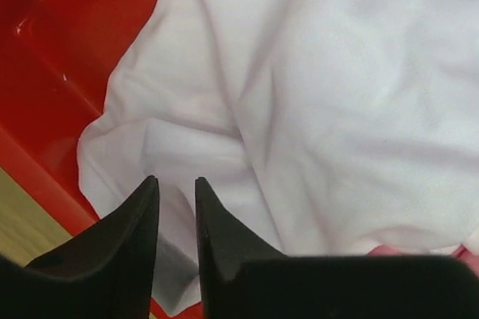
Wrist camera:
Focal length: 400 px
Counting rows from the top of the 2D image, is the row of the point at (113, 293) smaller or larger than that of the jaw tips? larger
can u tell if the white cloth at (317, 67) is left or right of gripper right
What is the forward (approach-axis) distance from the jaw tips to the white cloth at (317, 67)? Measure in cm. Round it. 4
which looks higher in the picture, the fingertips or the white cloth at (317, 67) the white cloth at (317, 67)
